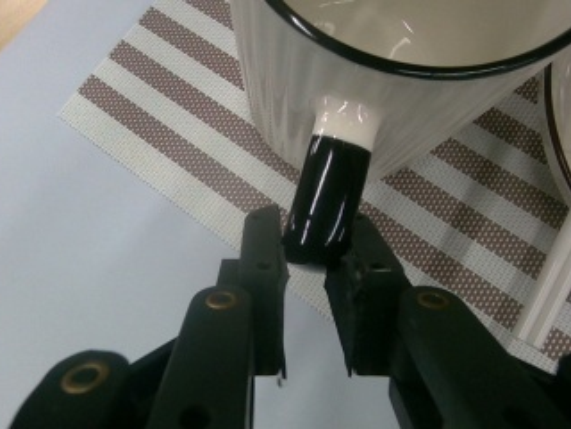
The camera is separated from the spot at pixel 206,58 by 0.183 m.
The estimated depth of the spot at pixel 45,67 from the camera is 0.185 m.
In this image, the depth of the spot at pixel 166,177 is roughly 0.170 m.
Measured from the camera, the spot at pixel 41,204 is 0.169 m away.
From the look of it, the spot at pixel 84,208 is 0.169 m from the camera.
The spot at pixel 93,136 appears at a camera distance of 0.176 m.
